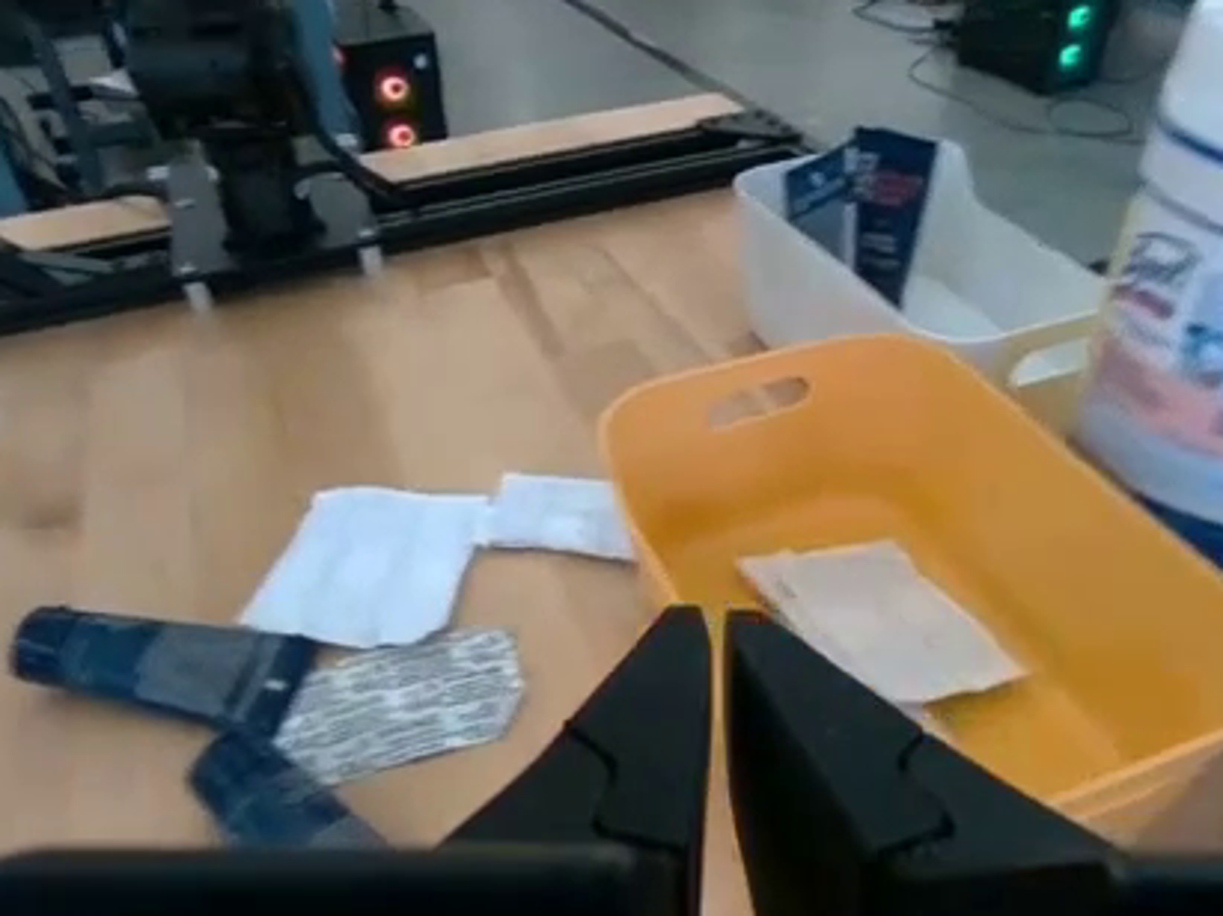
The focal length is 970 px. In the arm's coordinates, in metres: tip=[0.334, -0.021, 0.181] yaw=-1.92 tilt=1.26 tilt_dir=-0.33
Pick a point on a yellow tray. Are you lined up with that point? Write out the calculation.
Yellow tray: pixel (935, 554)
Spot straight below the gripper: below the picture
Gap right in the picture ≈ 0.100 m
Gap up in the picture ≈ 0.214 m
Picture right, in the arm's axes = (cos(yaw), sin(yaw)) = (cos(-1.92), sin(-1.92)) = (-0.342, -0.940)
Picture up, in the arm's axes = (-sin(yaw), cos(yaw)) = (0.940, -0.342)
Move = gap right · picture right + gap up · picture up = 0.100 · (-0.342, -0.940) + 0.214 · (0.940, -0.342) = (0.167, -0.167) m
Target = tip + move = (0.334, -0.021) + (0.167, -0.167) = (0.501, -0.188) m
Length of the move = √(0.167² + (-0.167)²) = 0.236 m
Lined up (within 0.02 m)? 0.236 ≥ 0.02, so no
